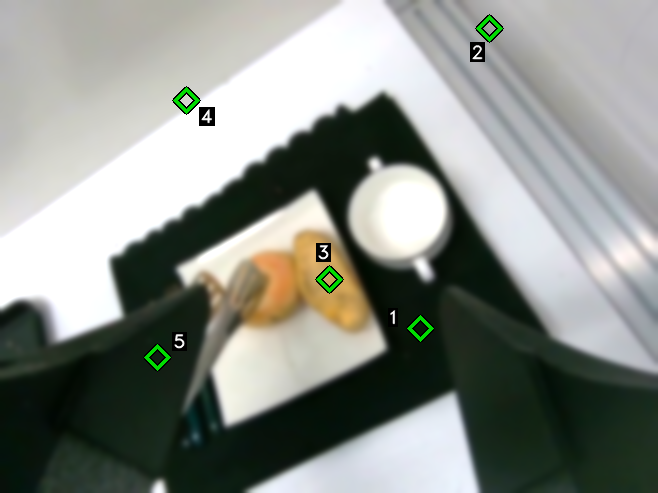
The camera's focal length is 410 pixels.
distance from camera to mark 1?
around 42.5 cm
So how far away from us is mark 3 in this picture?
around 42.4 cm
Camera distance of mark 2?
around 50.1 cm
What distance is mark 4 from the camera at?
around 61.9 cm
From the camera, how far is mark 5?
around 11.0 cm
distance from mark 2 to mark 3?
around 37.5 cm
